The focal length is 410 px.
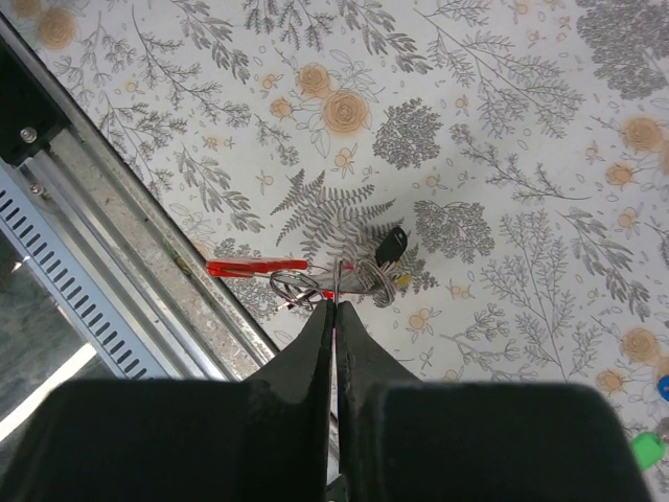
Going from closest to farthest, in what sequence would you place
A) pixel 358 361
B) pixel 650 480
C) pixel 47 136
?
pixel 358 361
pixel 650 480
pixel 47 136

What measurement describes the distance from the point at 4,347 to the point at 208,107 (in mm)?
300

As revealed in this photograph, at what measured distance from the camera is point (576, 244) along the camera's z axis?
0.344 metres

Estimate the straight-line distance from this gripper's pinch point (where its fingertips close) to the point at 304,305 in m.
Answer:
0.216

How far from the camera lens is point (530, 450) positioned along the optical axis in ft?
0.101

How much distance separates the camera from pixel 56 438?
0.103 ft

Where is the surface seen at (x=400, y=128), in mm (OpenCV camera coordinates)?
(55, -112, 358)

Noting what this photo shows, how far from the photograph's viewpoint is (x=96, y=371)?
0.378 m

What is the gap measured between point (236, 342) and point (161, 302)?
7.9 centimetres

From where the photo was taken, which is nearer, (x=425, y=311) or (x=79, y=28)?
(x=425, y=311)

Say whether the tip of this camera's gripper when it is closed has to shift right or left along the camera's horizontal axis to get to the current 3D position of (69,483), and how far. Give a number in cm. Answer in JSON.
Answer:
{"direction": "left", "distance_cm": 1.9}

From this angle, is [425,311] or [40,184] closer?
[425,311]

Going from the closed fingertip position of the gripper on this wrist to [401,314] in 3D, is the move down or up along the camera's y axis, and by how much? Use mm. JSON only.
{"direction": "down", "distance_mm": 32}

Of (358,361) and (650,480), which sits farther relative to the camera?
(650,480)

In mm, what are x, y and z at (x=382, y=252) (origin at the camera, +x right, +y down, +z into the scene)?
(38, -3, 354)

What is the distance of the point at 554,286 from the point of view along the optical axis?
0.345 metres

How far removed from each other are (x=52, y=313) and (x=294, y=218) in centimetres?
24.7

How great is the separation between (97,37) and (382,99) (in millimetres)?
277

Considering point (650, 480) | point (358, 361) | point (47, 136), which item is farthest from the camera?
point (47, 136)

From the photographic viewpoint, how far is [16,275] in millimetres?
386

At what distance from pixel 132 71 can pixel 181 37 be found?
0.185 feet

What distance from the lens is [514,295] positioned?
348mm

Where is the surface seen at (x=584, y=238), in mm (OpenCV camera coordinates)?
(209, -14, 343)

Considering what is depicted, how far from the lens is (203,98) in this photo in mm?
374

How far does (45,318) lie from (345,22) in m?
0.391

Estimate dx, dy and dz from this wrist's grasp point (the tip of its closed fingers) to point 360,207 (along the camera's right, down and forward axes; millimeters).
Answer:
(20, -61, 211)

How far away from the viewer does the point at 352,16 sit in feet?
1.191
